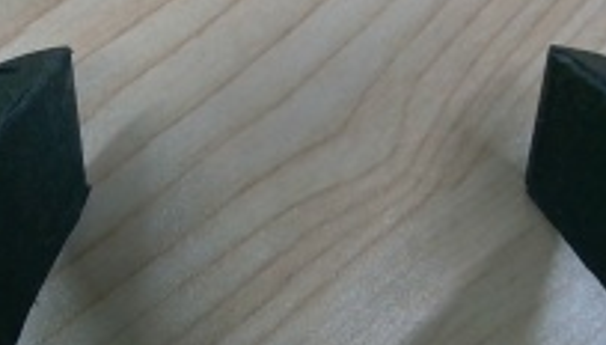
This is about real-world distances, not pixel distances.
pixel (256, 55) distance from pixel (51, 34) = 4 cm
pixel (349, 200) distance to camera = 11 cm
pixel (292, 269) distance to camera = 10 cm
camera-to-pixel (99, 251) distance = 10 cm
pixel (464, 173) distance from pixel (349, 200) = 2 cm
